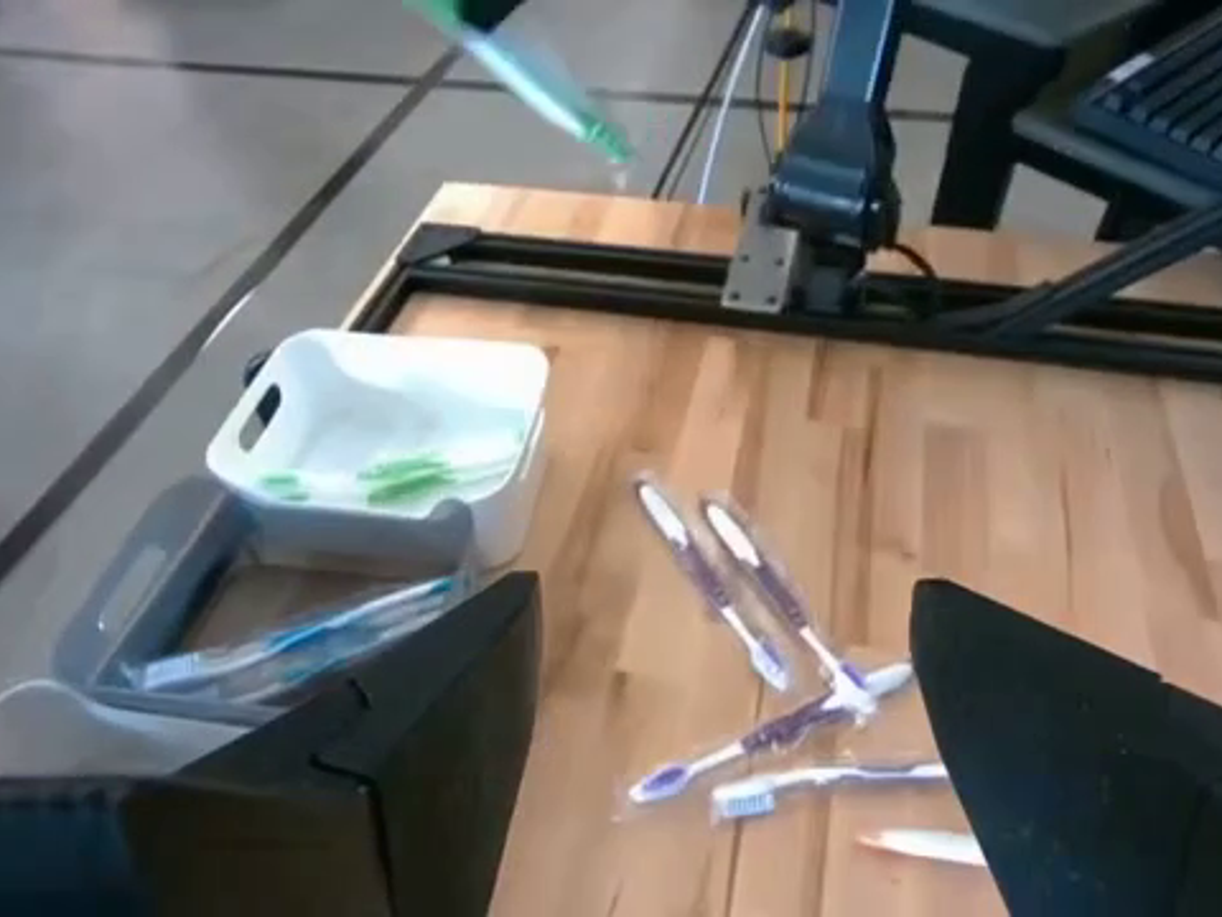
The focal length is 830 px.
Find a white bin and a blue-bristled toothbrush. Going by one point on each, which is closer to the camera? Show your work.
White bin: at (388, 396), depth ~ 61.1 cm
Blue-bristled toothbrush: at (767, 663), depth ~ 48.1 cm
Depths: 48.1 < 61.1
Answer: blue-bristled toothbrush
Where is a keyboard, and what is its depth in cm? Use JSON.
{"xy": [1215, 98], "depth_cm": 72.8}
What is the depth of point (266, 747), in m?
0.063
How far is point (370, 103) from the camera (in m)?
2.833
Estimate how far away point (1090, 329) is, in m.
0.661
